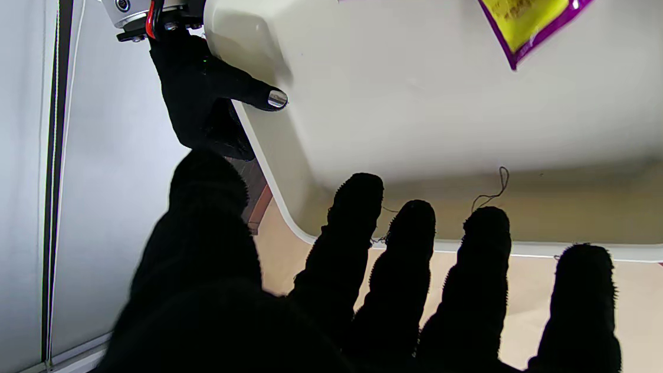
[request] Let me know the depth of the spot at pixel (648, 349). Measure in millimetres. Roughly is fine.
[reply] 530 mm.
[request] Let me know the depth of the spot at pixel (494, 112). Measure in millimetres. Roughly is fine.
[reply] 233 mm.
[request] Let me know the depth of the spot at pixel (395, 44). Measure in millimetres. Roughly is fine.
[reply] 242 mm.
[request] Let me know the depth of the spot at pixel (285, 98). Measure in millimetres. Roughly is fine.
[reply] 274 mm.
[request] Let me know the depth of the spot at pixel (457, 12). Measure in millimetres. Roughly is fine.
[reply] 213 mm.
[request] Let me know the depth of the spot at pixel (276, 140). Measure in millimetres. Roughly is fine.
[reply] 305 mm.
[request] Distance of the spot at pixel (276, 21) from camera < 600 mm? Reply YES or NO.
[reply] YES.
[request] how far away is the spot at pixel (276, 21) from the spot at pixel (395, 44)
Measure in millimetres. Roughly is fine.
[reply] 105 mm.
